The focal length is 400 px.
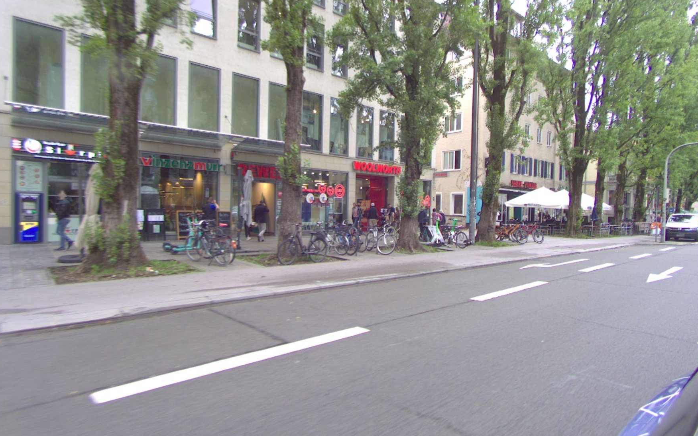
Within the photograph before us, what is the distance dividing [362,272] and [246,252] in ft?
15.7

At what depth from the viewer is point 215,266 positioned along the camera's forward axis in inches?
377

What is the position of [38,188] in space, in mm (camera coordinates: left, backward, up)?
(10587, -13130, 984)

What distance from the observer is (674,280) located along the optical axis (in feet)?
32.2

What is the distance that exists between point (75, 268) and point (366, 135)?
18.7 m

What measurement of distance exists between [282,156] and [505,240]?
13.0 m

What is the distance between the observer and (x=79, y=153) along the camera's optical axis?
538 inches

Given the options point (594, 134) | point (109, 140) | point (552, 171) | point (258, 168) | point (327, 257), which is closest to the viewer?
point (109, 140)

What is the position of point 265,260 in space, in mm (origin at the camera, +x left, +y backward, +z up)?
(2384, -11246, -1165)

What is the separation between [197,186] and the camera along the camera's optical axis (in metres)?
25.0

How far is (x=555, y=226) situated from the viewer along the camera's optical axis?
2918 cm

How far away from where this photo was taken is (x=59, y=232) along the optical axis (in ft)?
38.3

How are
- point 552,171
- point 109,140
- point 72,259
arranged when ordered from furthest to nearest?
1. point 552,171
2. point 72,259
3. point 109,140

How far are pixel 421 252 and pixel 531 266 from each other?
381cm

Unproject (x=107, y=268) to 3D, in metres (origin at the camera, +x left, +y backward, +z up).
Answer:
(5.33, -8.56, -1.07)

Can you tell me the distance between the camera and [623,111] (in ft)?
94.8

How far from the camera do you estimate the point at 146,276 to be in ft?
26.6

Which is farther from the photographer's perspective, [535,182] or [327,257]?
[535,182]

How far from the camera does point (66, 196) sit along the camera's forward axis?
11726 mm

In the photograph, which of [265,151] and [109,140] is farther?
[265,151]

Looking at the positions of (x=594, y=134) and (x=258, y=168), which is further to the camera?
(x=594, y=134)

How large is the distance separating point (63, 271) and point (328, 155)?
566 inches

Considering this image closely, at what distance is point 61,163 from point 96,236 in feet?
23.0
